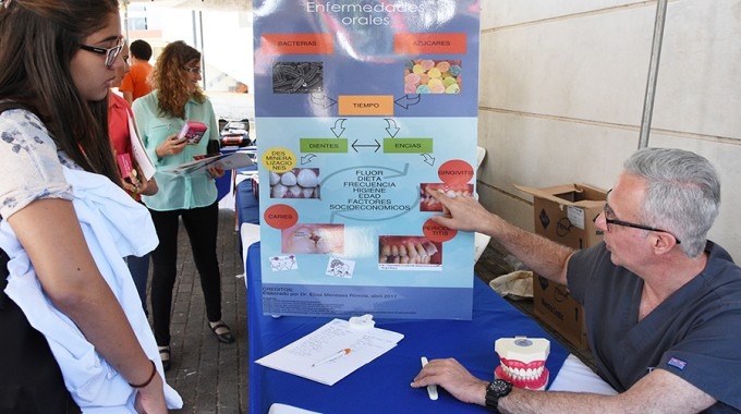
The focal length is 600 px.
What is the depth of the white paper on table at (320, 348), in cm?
155.1
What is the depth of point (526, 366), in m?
1.362
